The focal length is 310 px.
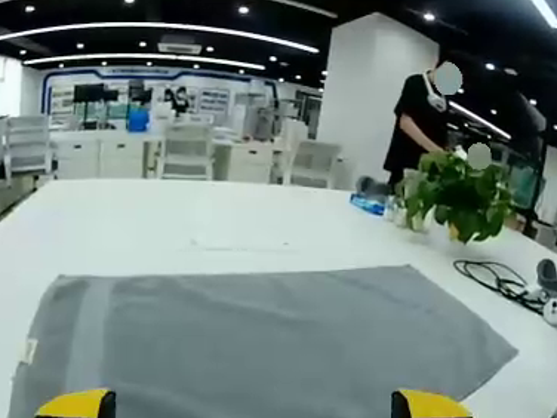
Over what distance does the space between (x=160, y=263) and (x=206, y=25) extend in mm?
5305

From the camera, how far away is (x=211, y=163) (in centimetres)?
281.9

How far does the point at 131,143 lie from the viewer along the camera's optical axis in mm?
2523

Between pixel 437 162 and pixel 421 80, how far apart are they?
3.979 ft

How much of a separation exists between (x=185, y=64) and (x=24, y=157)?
188.76 inches

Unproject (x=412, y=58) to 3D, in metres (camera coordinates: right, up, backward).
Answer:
(1.631, 1.893, -3.304)

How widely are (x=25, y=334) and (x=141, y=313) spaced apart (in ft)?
0.539

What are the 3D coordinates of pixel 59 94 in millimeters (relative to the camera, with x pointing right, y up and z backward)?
(-4786, 2775, -5469)

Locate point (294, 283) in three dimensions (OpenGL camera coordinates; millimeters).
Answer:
(27, -126, -522)

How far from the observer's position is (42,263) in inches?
16.86

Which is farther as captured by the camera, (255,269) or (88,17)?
(88,17)

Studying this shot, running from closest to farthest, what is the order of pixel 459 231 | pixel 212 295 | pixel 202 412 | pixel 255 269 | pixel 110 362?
pixel 202 412, pixel 110 362, pixel 212 295, pixel 255 269, pixel 459 231

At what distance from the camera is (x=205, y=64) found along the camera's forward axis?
20.282ft

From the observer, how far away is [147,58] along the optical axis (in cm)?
584.4

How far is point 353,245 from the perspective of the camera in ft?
2.478

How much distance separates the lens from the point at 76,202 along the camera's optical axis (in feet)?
2.453

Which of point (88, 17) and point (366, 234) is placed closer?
point (366, 234)

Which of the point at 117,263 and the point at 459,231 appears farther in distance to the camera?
the point at 459,231

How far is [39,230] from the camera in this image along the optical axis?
54.4 cm

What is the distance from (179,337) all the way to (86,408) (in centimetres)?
28.8

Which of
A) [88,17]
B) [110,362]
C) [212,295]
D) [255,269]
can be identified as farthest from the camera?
[88,17]

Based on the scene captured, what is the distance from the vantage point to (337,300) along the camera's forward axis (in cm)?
49.2

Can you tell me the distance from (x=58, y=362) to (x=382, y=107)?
352.6cm
